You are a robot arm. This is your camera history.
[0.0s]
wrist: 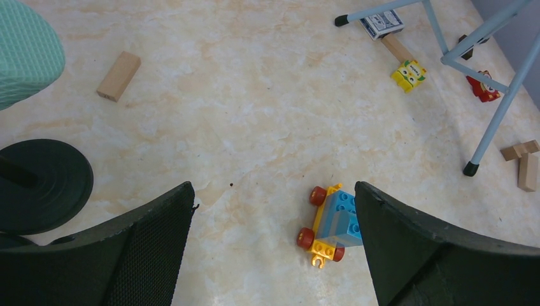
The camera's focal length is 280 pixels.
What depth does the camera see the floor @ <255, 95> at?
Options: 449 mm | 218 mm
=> 449 mm
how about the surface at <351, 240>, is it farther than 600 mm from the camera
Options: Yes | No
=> No
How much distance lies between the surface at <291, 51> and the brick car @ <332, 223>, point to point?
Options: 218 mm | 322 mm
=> 322 mm
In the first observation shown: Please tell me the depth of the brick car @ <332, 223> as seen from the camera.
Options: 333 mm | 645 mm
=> 333 mm
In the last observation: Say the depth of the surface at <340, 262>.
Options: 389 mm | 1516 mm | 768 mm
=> 389 mm
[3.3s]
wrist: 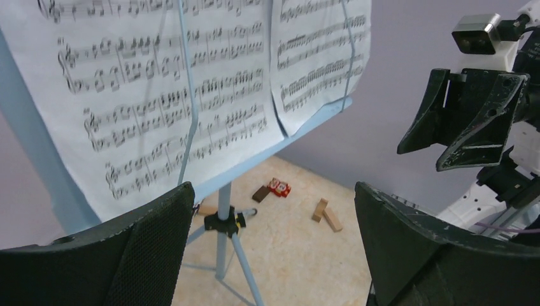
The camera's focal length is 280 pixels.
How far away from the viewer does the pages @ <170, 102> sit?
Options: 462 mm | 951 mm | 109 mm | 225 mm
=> 225 mm
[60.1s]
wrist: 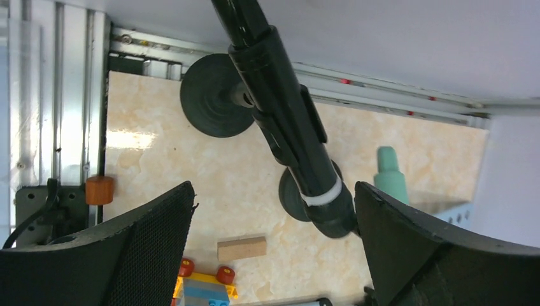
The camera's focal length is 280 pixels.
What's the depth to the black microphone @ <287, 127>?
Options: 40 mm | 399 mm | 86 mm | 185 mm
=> 185 mm
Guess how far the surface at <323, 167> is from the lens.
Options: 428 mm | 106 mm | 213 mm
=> 213 mm
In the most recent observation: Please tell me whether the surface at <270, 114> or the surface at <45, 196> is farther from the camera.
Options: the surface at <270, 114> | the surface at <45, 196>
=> the surface at <45, 196>
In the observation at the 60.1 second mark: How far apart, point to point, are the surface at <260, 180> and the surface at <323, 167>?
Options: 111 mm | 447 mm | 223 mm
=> 223 mm
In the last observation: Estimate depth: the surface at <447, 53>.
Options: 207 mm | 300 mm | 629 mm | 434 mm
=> 300 mm
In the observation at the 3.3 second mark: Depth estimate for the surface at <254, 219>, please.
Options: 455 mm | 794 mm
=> 794 mm
